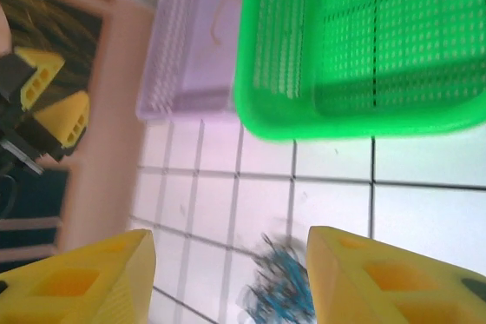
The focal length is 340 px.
how far is the green basket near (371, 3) in front of gripper along the direction its pointing
Options: 335 mm | 195 mm
Answer:
335 mm
Gripper frame: the green basket's up/down offset from the tool axis (millimeters)?
Answer:
Up 18 mm.
lateral offset of the green basket from the gripper fingers?
Options: right 164 mm | left 164 mm
Answer:
right 164 mm
